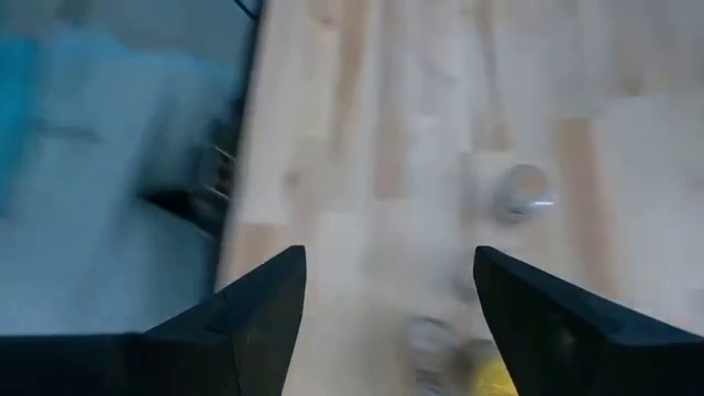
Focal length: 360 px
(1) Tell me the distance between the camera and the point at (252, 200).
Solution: 0.372 m
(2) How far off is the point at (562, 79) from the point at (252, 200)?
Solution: 0.336 m
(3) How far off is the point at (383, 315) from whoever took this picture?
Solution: 0.313 m
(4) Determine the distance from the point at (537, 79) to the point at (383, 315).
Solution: 0.276 m
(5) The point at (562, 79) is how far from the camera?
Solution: 0.352 m
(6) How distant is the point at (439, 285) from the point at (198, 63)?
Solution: 0.384 m
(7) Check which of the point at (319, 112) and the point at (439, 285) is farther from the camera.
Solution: the point at (319, 112)
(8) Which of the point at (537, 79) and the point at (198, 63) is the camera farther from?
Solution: the point at (198, 63)
